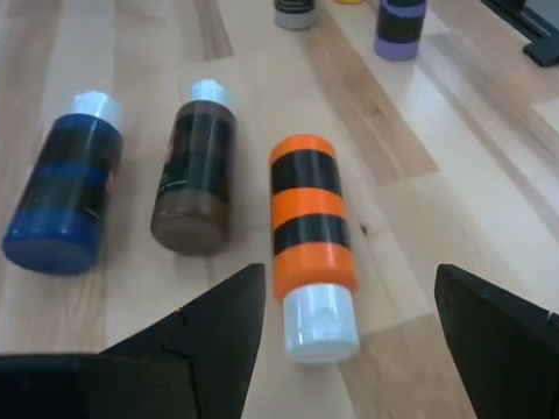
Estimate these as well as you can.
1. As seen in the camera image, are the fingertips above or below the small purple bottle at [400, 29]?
below
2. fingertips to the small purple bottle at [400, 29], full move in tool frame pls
right: 4.1 centimetres, then up: 8.6 centimetres, then forward: 19.1 centimetres
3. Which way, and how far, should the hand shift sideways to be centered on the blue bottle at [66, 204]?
left: 11.9 centimetres
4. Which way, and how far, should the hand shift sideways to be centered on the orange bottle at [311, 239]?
left: 1.5 centimetres
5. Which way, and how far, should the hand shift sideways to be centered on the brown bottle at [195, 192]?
left: 6.5 centimetres
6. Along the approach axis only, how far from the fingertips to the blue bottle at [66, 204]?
~5.2 centimetres
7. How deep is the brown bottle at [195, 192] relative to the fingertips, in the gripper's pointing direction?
~5.5 centimetres
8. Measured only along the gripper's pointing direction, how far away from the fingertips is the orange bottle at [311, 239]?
~3.7 centimetres
